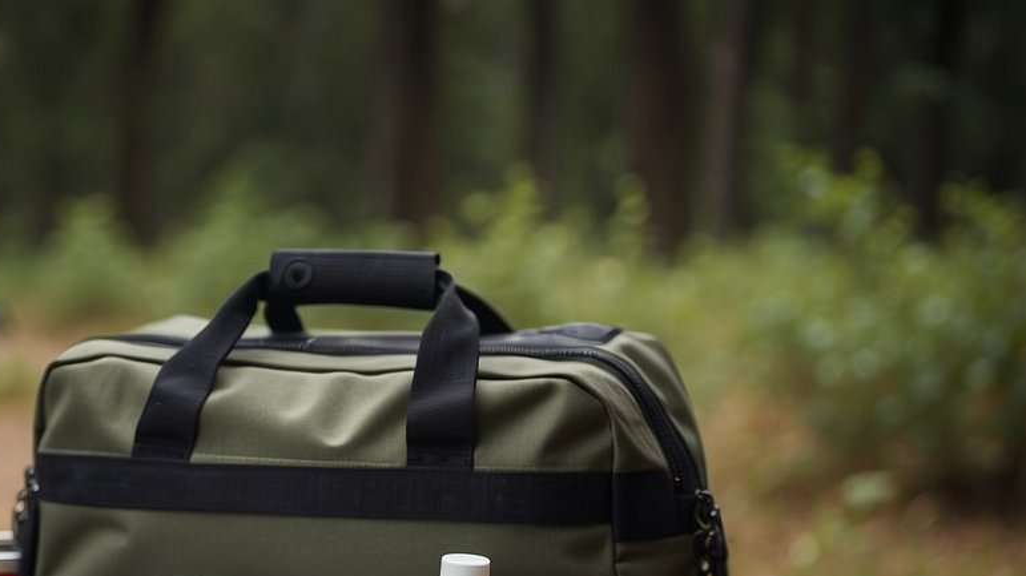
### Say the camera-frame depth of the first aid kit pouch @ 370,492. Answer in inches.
Around 48.2 inches.

